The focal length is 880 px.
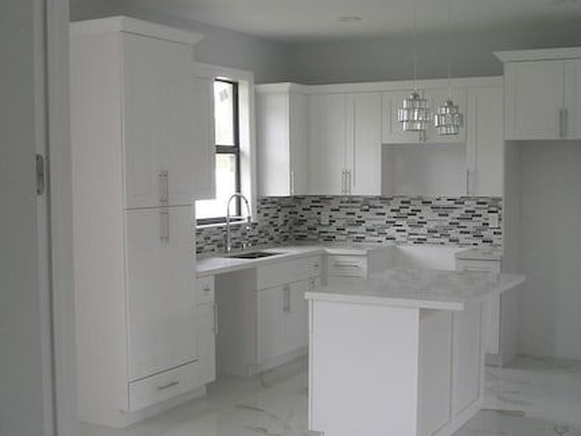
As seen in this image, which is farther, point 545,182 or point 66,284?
point 545,182

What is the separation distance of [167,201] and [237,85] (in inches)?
89.6

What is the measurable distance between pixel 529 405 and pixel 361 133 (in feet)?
9.65

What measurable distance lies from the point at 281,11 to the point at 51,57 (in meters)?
5.12

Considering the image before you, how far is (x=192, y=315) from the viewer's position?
19.2ft

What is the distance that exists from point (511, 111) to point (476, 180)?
651mm

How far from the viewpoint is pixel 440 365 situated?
4940 millimetres

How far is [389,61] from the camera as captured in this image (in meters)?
8.10

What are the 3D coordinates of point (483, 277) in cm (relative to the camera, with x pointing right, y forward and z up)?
(116, 530, -36)

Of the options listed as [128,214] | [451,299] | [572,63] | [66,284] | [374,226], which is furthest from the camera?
[374,226]

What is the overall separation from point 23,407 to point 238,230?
601 cm

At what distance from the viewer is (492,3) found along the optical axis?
634cm

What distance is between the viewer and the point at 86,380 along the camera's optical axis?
17.8 feet

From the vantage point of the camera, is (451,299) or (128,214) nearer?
(451,299)

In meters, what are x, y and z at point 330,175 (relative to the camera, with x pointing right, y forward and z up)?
(0.36, 7.97, 0.38)

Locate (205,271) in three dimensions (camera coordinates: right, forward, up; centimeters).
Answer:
(-59, 601, -37)

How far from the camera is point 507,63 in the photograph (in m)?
7.02

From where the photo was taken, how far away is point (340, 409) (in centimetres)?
482

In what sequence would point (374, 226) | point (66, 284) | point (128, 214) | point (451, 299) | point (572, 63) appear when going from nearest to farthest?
point (66, 284) < point (451, 299) < point (128, 214) < point (572, 63) < point (374, 226)

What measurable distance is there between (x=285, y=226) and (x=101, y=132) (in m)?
3.37

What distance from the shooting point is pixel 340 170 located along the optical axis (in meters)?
7.92

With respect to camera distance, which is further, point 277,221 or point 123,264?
point 277,221

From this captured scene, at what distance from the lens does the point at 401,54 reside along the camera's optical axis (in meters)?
8.04
